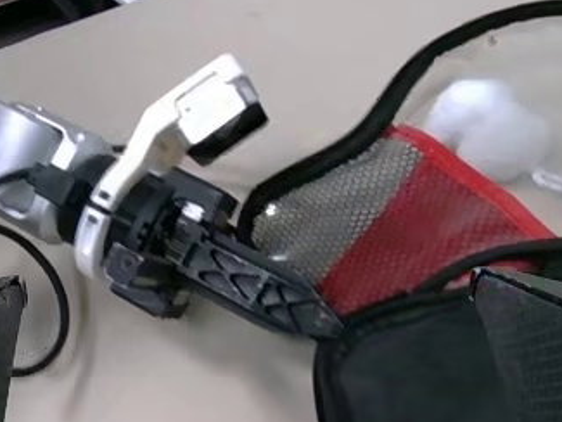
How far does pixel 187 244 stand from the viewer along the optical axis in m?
0.310

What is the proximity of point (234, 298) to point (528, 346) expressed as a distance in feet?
0.717

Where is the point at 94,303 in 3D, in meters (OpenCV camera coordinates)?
(-0.102, 0.051, 0.364)

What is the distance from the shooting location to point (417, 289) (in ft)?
1.042

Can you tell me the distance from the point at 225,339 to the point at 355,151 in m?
0.122

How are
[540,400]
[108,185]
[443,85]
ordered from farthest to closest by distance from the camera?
[443,85] → [108,185] → [540,400]

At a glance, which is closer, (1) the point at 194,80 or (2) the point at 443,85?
(1) the point at 194,80

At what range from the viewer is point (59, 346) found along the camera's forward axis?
0.336 meters

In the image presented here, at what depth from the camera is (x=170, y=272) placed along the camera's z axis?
32.3 centimetres

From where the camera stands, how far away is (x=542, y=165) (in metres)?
0.412

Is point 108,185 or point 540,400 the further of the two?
point 108,185

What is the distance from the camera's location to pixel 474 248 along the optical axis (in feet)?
1.109

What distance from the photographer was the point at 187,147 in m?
0.319

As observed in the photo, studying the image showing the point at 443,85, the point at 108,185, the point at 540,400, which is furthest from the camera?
the point at 443,85

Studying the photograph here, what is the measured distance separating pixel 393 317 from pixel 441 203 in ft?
0.247

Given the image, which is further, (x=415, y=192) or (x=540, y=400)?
(x=415, y=192)

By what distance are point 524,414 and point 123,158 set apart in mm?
250

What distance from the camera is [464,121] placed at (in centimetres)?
41.9

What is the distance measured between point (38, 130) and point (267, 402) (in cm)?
17.3

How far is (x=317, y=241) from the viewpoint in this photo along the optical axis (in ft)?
1.177

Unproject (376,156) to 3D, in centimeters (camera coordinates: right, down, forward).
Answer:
(4.9, -2.8, 37.5)

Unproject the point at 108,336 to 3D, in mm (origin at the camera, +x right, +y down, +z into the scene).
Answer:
(-90, 66, 346)

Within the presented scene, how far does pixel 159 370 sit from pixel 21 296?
0.236 metres
